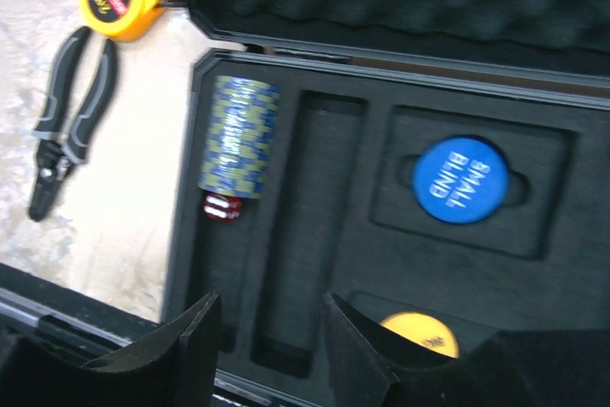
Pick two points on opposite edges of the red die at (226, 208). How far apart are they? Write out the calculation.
Physical size ≈ 2.4 cm
Endpoints: (204, 204), (240, 211)
Apparent size = √((240 − 204)² + (211 − 204)²) = 37 px
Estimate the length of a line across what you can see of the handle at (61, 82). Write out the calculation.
Physical size ≈ 9.7 cm
Endpoints: (44, 139), (78, 29)
Apparent size = √((78 − 44)² + (139 − 29)²) = 115 px
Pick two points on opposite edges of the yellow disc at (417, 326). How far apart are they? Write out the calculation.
Physical size ≈ 4.2 cm
Endpoints: (391, 315), (457, 344)
Apparent size = √((457 − 391)² + (344 − 315)²) = 72 px
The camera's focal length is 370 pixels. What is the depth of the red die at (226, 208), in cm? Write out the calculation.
Depth = focal length × physical size / apparent size = 370 × 2.4 / 37 = 24.0 cm
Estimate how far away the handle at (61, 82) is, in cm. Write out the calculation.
Depth = focal length × physical size / apparent size = 370 × 9.7 / 115 = 31.2 cm
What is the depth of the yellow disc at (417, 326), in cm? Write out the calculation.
Depth = focal length × physical size / apparent size = 370 × 4.2 / 72 = 21.6 cm
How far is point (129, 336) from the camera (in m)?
0.336
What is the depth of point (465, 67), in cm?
18.3
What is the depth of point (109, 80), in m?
0.294
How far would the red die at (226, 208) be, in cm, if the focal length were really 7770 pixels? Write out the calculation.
Depth = focal length × physical size / apparent size = 7770 × 2.4 / 37 = 504.0 cm
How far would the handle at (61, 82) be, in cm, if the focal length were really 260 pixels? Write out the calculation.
Depth = focal length × physical size / apparent size = 260 × 9.7 / 115 = 21.9 cm
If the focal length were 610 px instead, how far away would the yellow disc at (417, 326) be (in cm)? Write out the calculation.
Depth = focal length × physical size / apparent size = 610 × 4.2 / 72 = 35.6 cm
